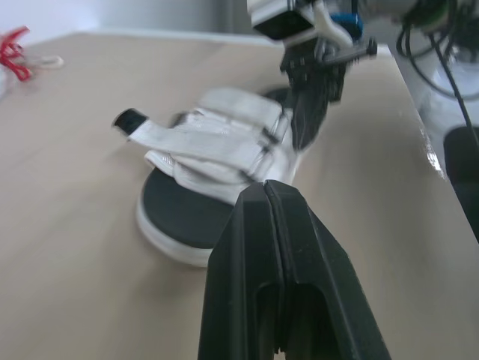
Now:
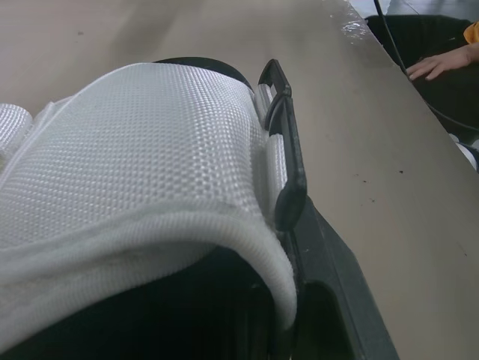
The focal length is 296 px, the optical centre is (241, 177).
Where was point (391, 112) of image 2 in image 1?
[436, 213]
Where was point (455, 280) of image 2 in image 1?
[452, 348]
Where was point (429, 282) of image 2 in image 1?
[428, 342]
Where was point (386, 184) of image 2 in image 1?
[414, 266]
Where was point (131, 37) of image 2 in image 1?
hidden
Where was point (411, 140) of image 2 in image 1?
[447, 238]
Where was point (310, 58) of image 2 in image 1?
[377, 158]
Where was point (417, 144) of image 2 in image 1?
[451, 242]
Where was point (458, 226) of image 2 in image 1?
[468, 311]
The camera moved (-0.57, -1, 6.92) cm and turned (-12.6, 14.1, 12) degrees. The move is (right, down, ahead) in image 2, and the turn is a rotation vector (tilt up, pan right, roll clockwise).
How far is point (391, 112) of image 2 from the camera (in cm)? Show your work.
Same point in image 1: (436, 213)
Lens distortion: small
With the camera's turn undone = (436, 213) rotated by (12.6, -14.1, -12) degrees = (343, 117)
Disparity in x = 343 - 391 = -48 px
Pixels from centre = 343 - 241 = 102 px
Depth = (focal length * move right - pixels from centre * move ahead) / disparity = (296 * (-0.57) - 102 * 6.92) / (-48) = (-168.72 - 705.84) / (-48) = -874.56 / (-48) = 18.2 cm
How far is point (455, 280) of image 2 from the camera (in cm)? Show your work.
Same point in image 1: (452, 348)
Lens distortion: small
With the camera's turn undone = (452, 348) rotated by (12.6, -14.1, -12) degrees = (364, 224)
Disparity in x = 364 - 455 = -91 px
Pixels from centre = 364 - 241 = 123 px
Depth = (focal length * move right - pixels from centre * move ahead) / disparity = (296 * (-0.57) - 123 * 6.92) / (-91) = (-168.72 - 851.16) / (-91) = -1019.88 / (-91) = 11.2 cm
